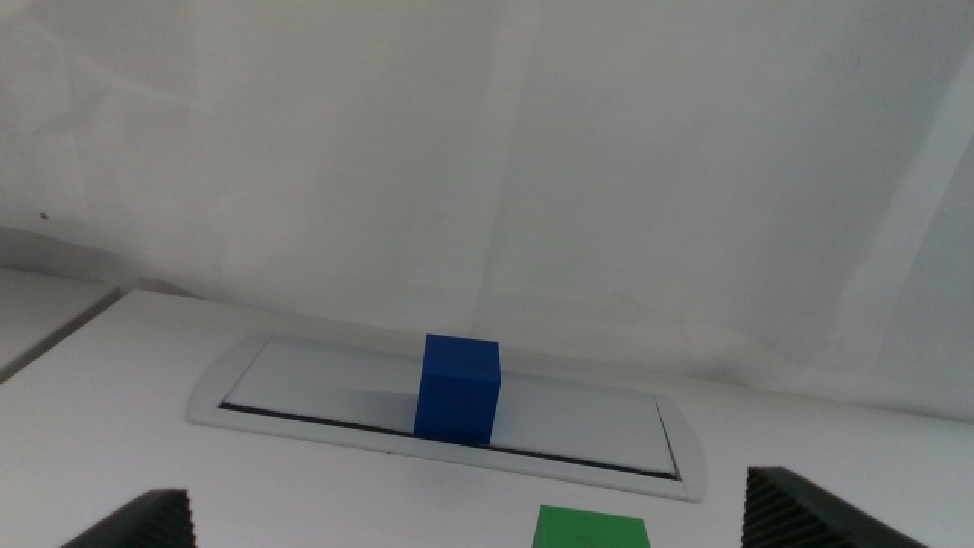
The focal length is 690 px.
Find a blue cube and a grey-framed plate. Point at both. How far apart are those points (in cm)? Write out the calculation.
Blue cube: pixel (458, 387), depth ≈ 40.7 cm
Grey-framed plate: pixel (306, 399), depth ≈ 44.3 cm
Offset in the image plane ≈ 10.0 cm
Depth offset = 44.3 − 40.7 = 3.6 cm
Straight-line distance = √(offset in the image plane² + depth offset²) = √(10.0² + 3.6²) = 10.6 cm
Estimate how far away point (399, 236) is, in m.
0.532
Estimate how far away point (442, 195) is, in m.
0.514
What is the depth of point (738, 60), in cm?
46.2
